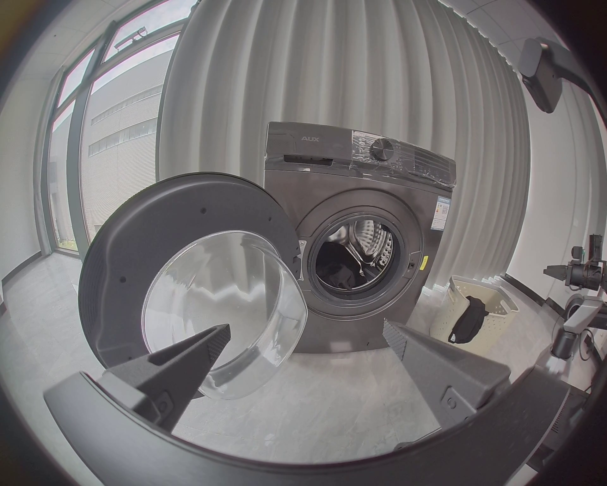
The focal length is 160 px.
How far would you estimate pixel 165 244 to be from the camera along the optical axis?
16.1 centimetres

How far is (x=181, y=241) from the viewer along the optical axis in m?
0.179

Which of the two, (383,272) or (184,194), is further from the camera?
(383,272)

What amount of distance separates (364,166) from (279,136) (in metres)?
0.222

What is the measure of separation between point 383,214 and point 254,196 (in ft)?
1.184

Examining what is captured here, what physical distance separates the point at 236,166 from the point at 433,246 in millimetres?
915

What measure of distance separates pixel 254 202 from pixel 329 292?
1.333 ft

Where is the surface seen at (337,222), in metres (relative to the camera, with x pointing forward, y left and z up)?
(0.442, -0.095, 0.054)

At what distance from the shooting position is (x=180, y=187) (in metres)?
0.163

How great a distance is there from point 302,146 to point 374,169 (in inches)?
7.56

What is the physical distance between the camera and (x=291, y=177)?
39.4cm

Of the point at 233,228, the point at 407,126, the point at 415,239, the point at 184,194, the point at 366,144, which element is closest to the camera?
the point at 184,194

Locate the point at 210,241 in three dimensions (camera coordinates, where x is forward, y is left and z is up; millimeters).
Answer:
(215, 131, 1)

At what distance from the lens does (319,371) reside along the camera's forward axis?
0.568 meters

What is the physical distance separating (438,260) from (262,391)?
1368 mm

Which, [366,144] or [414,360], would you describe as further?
[366,144]

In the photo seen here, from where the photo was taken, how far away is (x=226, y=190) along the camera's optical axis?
0.215m

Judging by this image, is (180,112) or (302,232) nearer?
(302,232)

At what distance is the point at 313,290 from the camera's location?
1.713 ft

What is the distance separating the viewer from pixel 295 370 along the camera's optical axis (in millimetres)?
567

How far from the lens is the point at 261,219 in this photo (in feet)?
0.934

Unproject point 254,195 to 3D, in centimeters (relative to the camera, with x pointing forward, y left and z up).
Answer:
(25.8, 8.0, 7.8)

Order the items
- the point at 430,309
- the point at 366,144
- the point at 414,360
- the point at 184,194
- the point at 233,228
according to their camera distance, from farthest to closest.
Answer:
the point at 430,309 > the point at 366,144 > the point at 233,228 > the point at 184,194 > the point at 414,360
